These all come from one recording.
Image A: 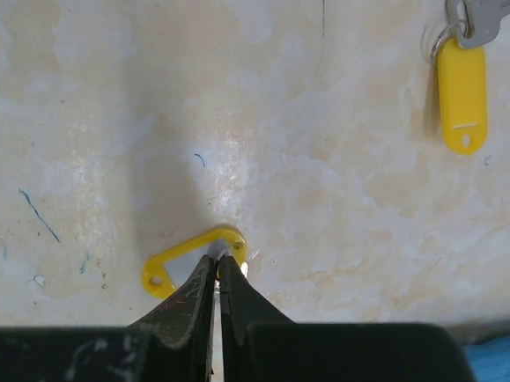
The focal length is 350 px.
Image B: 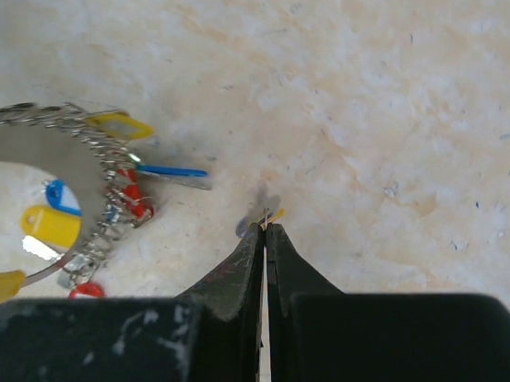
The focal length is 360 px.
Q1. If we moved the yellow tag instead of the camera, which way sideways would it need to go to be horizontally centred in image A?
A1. Left

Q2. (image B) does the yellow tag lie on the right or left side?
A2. Left

